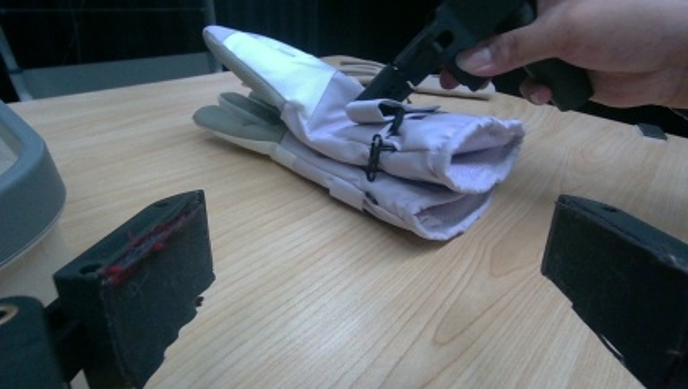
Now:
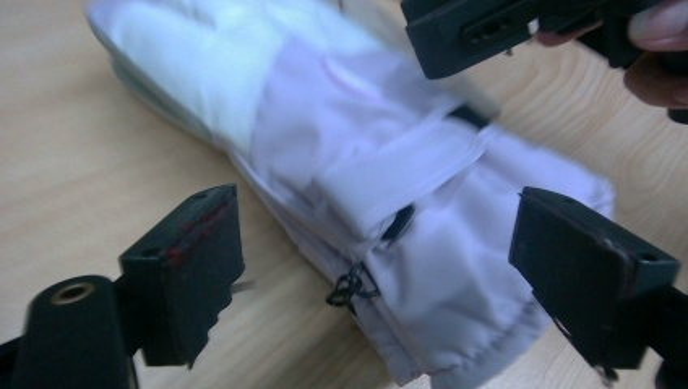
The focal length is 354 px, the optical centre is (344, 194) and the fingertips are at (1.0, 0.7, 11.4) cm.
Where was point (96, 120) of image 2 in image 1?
[182, 154]
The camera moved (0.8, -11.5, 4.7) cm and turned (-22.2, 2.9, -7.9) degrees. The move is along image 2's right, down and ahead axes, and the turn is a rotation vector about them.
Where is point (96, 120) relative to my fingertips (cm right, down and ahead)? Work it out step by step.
In image 1: (182, 154)
Lens distortion: small
With the camera's turn undone = (182, 154) rotated by (22.2, -2.9, 7.9) degrees = (152, -32)
Parallax in y = -32 − 120 = -152 px
Pixels from centre = -32 − 194 = -226 px
Depth = (focal length × move down − pixels from centre × move ahead) / parallax = (354 × (-11.5) − (-226) × 4.7) / (-152) = (-4071 − (-1062.2)) / (-152) = -3008.8 / (-152) = 19.8 cm
Right of the camera = (x − centre x) × depth / focal length = (96 − 344) × 19.8 / 354 = -13.9 cm
Down from the camera = (y − centre y) × depth / focal length = (120 − 194) × 19.8 / 354 = -4.1 cm
Offset = (right, down, depth) − fingertips = (-13.9, -4.1, 19.8) − (1.0, 0.7, 11.4) = (-14.9, -4.8, 8.4) cm
Would the fingertips close on that exact spot? no
